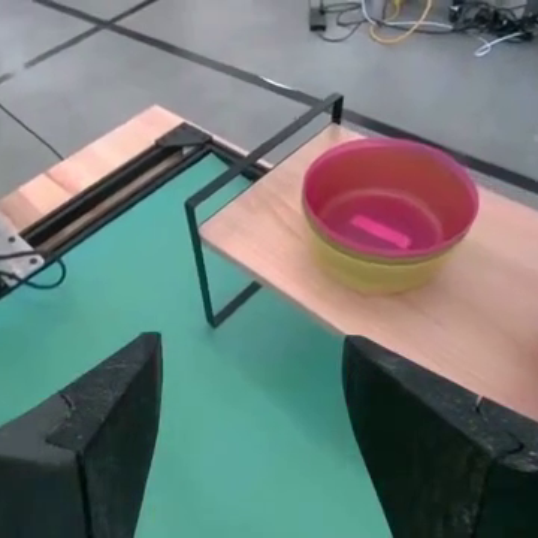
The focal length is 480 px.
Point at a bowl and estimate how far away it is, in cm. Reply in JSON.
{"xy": [390, 195], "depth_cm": 39.0}
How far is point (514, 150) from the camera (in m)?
1.89
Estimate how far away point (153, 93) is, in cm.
243.6
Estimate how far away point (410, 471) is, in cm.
7.6
